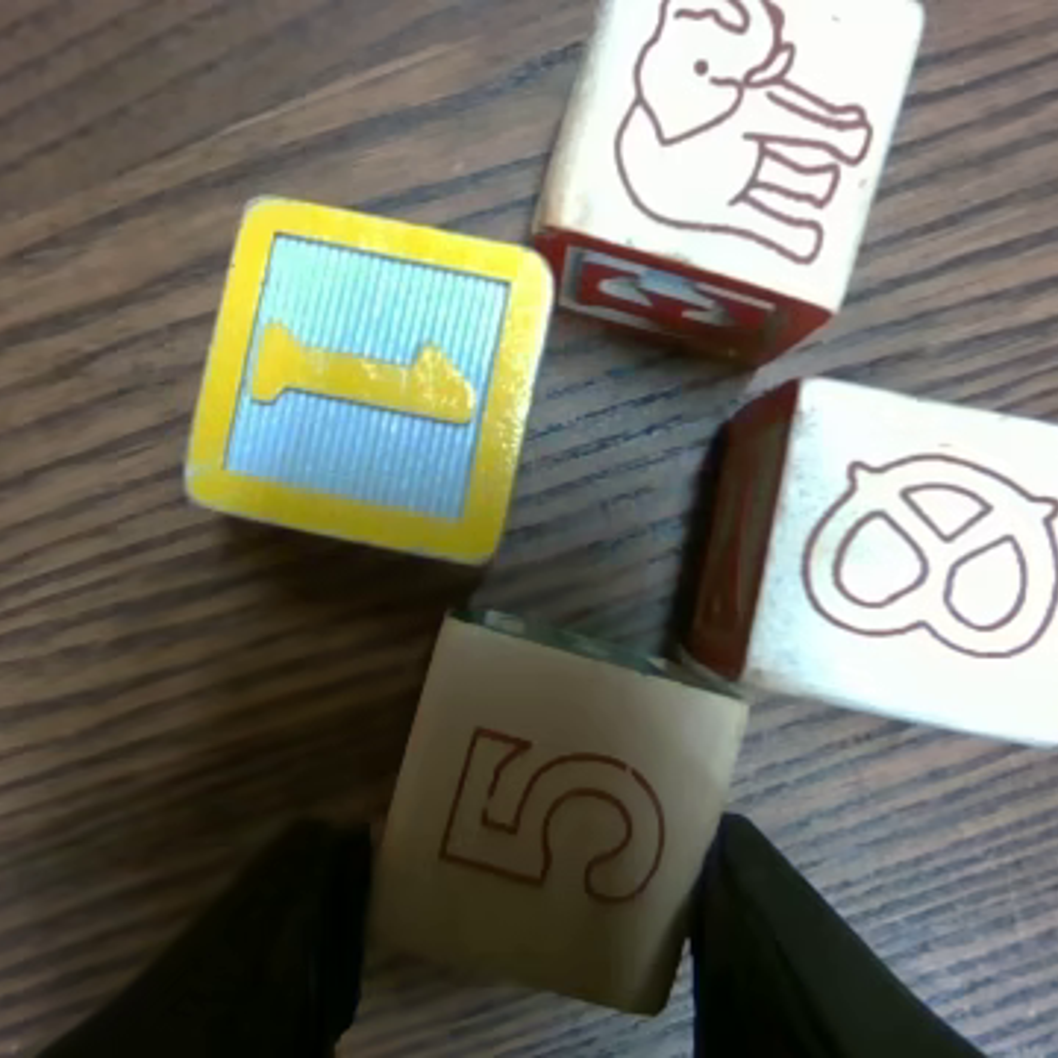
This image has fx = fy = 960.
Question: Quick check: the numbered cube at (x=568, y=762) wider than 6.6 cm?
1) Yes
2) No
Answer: 2

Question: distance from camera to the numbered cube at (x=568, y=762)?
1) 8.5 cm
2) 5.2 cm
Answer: 1

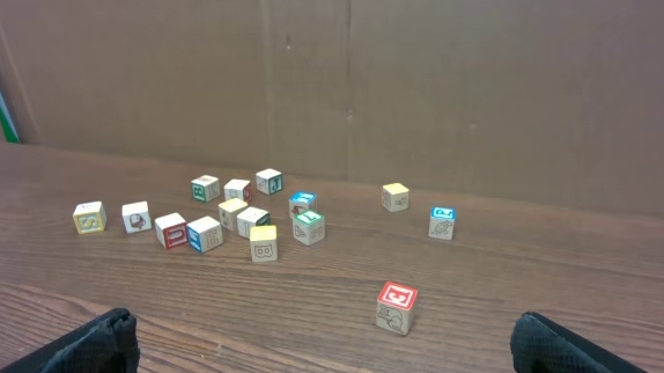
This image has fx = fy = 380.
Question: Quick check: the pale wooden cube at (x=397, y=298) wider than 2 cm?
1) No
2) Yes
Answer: 2

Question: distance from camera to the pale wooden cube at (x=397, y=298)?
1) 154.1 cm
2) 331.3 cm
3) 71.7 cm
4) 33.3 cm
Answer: 4

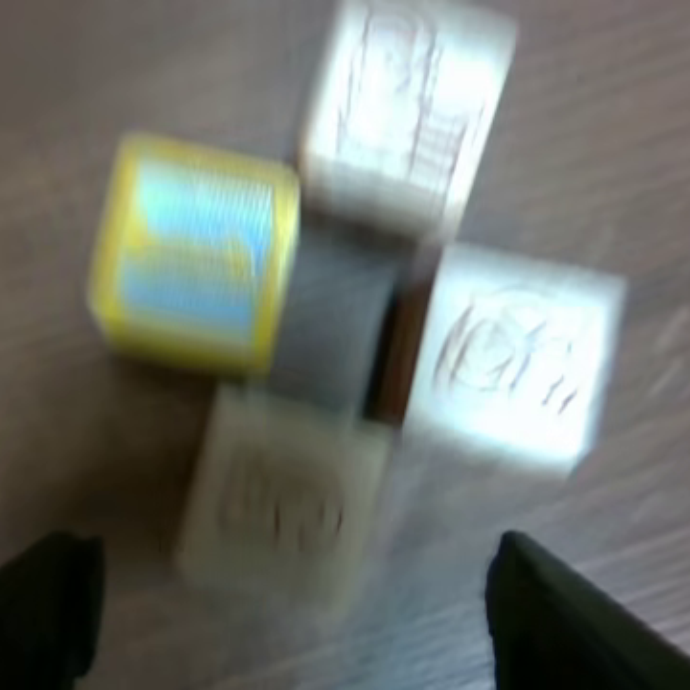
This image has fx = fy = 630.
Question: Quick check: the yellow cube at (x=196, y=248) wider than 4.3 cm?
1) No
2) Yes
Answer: 1

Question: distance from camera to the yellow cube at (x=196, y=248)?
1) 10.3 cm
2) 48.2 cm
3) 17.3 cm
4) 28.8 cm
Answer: 1

